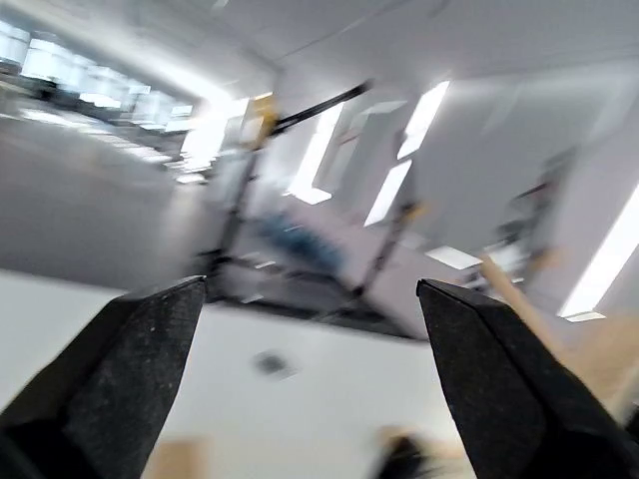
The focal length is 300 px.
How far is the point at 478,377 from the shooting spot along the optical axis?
0.066m

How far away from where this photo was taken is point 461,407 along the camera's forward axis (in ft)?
0.239

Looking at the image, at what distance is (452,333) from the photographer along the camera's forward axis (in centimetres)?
7.8

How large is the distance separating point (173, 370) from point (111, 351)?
25mm

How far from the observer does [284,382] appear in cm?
38.4

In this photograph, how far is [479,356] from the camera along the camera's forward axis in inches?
2.60

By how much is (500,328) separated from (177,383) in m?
0.079

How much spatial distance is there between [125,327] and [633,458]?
0.087 m

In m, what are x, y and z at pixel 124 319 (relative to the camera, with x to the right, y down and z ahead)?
(-0.040, 0.012, 0.062)

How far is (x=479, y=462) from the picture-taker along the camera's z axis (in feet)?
0.215

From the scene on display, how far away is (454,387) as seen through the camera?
7.6 cm

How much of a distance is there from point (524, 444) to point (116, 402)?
0.246 ft

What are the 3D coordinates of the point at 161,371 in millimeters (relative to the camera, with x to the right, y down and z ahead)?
(-38, 27, 73)

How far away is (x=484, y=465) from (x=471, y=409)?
11 mm

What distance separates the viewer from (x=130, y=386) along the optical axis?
2.42 inches

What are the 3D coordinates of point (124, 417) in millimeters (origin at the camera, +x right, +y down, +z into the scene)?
(-39, 31, 60)

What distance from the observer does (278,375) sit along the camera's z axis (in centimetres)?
39.3

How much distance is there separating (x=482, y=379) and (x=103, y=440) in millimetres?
75
